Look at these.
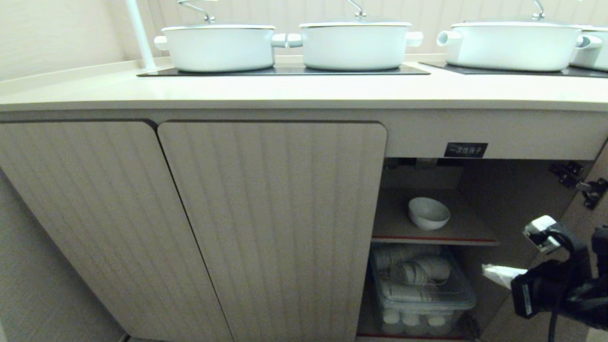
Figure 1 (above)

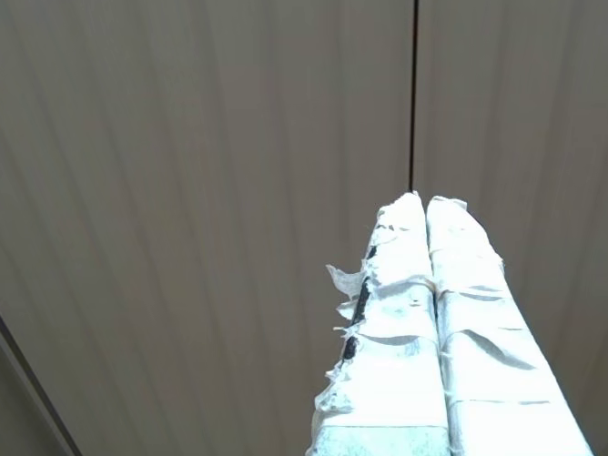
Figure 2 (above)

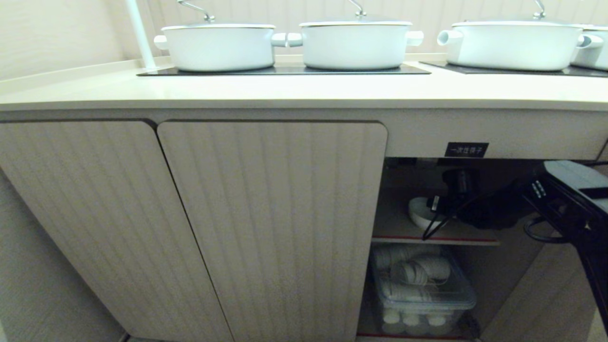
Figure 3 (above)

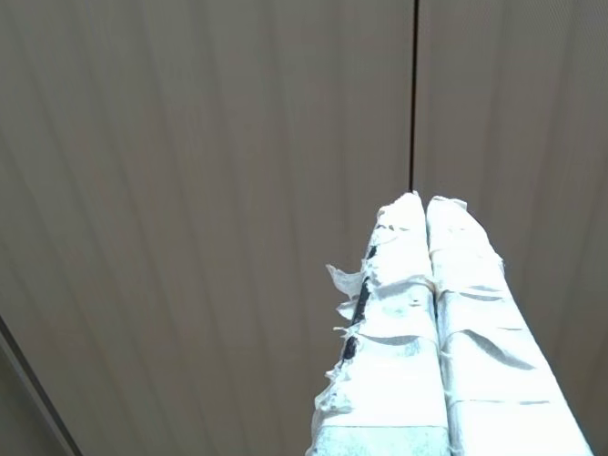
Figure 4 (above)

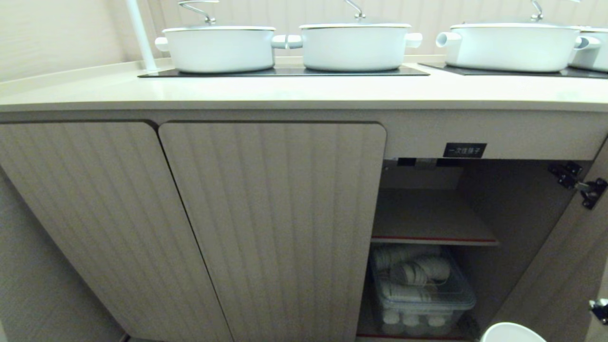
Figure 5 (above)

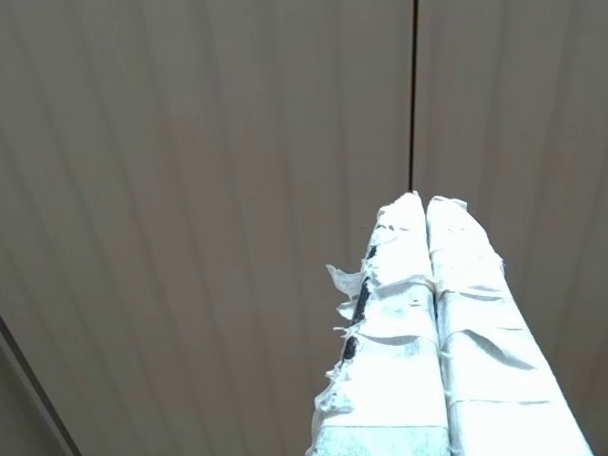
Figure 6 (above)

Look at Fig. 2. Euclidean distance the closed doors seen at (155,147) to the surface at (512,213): 29 cm
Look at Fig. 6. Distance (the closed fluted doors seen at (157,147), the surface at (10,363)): 38 cm
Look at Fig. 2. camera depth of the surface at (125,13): 41 cm
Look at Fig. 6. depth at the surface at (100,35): 43 cm
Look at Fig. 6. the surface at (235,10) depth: 40 cm
